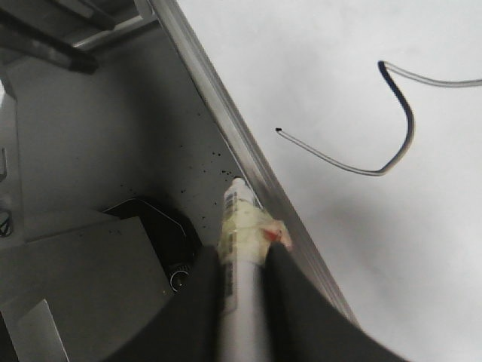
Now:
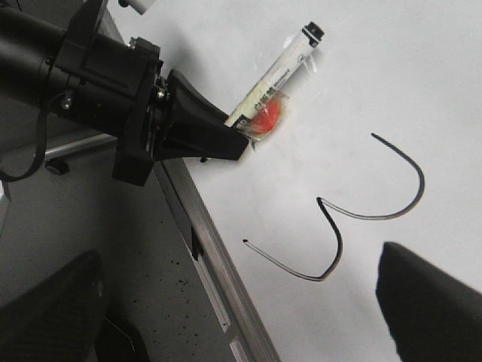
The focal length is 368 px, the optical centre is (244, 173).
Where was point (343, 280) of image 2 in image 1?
[412, 173]
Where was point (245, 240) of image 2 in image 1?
[278, 129]
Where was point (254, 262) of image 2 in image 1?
[291, 156]
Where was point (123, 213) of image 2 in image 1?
[159, 107]
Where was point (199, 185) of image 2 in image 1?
[216, 62]
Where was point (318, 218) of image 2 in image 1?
[378, 91]
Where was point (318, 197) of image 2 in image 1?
[380, 62]
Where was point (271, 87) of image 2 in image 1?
out of view
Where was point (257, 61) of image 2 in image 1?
out of view
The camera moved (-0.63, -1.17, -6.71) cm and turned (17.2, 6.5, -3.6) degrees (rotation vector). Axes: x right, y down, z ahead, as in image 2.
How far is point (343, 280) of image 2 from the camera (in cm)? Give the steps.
Match in image 1: (412, 173)
Lens distortion: small
Corrected for the turn = (412, 173) rotated by (-17.2, -6.5, 3.6) degrees = (367, 294)
Parallax in x = 367 - 343 = 24 px
Pixels from centre = 367 - 244 = 123 px
Depth = (focal length * move right - pixels from centre * move ahead) / parallax = (368 * (-0.63) - 123 * (-6.71)) / 24 = (-231.84 - (-825.33)) / 24 = 593.49 / 24 = 24.7 cm
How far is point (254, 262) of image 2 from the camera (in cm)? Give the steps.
Match in image 1: (291, 156)
Lens distortion: small
Corrected for the turn = (291, 156) rotated by (-17.2, -6.5, 3.6) degrees = (247, 270)
Parallax in y = 270 - 262 = 8 px, too small to triangulate
Estimated depth ≈ 29.6 cm
